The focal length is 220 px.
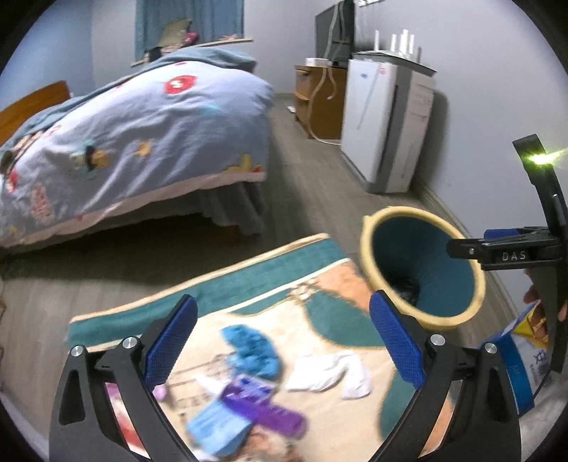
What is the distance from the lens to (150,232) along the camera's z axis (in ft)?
2.359

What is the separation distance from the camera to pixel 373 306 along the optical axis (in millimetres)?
107

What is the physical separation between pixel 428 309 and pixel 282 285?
388 mm

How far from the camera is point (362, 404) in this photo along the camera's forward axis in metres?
0.186

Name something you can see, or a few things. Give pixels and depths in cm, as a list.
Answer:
- purple packet (263, 404): 17.7 cm
- blue cloth (254, 350): 21.8 cm
- rug (270, 270): 32.9 cm
- white tissue (330, 370): 21.4 cm

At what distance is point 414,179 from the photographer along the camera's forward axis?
908mm

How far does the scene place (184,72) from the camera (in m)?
0.389

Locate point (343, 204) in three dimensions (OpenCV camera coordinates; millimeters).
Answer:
(235, -105, 844)

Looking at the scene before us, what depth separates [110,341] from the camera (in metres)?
0.221

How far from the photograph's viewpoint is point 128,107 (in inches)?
14.19

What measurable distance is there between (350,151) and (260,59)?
2.211 metres

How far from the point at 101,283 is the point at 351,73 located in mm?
1337

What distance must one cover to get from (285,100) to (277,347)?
280.4cm

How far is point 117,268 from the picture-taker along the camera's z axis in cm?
59.2

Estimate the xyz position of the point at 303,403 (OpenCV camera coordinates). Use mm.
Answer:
(23, 198, 195)

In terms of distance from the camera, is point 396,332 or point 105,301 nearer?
point 396,332

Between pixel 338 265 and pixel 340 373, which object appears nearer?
pixel 340 373

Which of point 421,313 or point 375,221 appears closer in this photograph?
point 421,313
